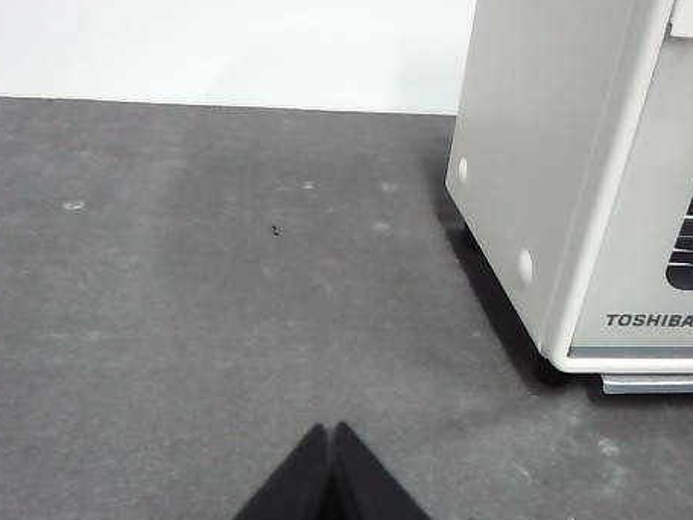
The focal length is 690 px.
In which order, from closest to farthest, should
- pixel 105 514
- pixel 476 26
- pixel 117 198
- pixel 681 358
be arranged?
pixel 105 514, pixel 681 358, pixel 476 26, pixel 117 198

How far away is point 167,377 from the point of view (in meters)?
0.33

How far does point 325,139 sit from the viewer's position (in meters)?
0.65

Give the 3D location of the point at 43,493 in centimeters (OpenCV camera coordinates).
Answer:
(-11.9, 9.2, 26.7)

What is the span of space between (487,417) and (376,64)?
18.52 inches

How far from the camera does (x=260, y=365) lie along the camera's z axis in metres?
0.35

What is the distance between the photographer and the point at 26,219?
1.525 ft

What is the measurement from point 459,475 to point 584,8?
201 millimetres

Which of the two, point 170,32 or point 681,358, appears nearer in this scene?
point 681,358

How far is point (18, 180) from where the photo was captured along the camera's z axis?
52.1 centimetres

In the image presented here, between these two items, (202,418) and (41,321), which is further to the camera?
(41,321)

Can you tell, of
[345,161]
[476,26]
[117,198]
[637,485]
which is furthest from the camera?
[345,161]

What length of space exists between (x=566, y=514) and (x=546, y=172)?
0.15 metres

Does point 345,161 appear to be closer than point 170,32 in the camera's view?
Yes

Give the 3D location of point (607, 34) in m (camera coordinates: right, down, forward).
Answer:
(0.100, -0.086, 0.270)

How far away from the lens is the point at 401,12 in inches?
27.00

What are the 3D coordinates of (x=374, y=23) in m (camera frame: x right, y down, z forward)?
(0.028, -0.233, 0.689)

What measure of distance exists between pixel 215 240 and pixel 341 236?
0.09m

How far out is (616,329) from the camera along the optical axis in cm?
31.4

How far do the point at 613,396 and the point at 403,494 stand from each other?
0.29 metres

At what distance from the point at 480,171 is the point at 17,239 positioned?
11.61 inches

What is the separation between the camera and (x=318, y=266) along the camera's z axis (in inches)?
17.38

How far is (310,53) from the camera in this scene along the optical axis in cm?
69.7
